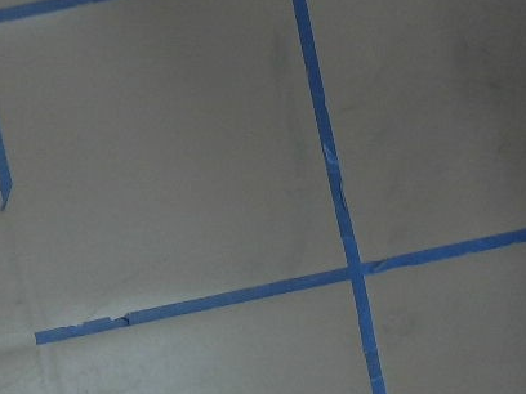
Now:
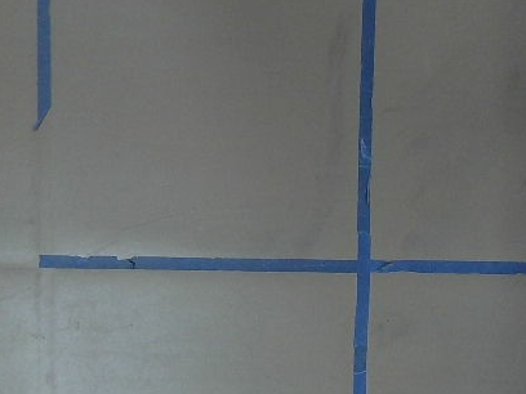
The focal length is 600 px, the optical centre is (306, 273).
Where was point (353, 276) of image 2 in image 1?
[347, 283]
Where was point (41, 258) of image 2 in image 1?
[37, 335]
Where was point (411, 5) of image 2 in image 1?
[343, 2]
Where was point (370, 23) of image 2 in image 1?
[306, 30]
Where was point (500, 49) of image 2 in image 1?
[442, 24]
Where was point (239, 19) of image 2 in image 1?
[176, 57]
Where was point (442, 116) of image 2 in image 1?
[399, 104]
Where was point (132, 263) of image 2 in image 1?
[126, 320]
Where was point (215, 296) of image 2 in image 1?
[215, 334]
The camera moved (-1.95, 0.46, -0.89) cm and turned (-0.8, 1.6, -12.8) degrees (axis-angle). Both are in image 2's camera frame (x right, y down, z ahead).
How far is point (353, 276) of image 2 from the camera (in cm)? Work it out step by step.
In image 1: (347, 283)
Lens distortion: small
Corrected for the turn = (347, 283) rotated by (0.8, -1.6, 12.8) degrees = (328, 282)
Disparity in x = 328 − 353 = -25 px
Pixels from centre = 328 − 306 = 22 px
Depth = (focal length × move right − pixels from centre × move ahead) ÷ disparity = (600 × (-1.95) − 22 × (-0.89)) ÷ (-25) = (-1170 − (-19.58)) ÷ (-25) = -1150.42 ÷ (-25) = 46.0 cm
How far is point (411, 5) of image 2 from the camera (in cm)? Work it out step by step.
In image 1: (343, 2)
Lens distortion: small
Corrected for the turn = (343, 2) rotated by (0.8, -1.6, 12.8) degrees = (387, 6)
Disparity in x = 387 − 411 = -24 px
Pixels from centre = 387 − 306 = 81 px
Depth = (focal length × move right − pixels from centre × move ahead) ÷ disparity = (600 × (-1.95) − 81 × (-0.89)) ÷ (-24) = (-1170 − (-72.09)) ÷ (-24) = -1097.91 ÷ (-24) = 45.7 cm
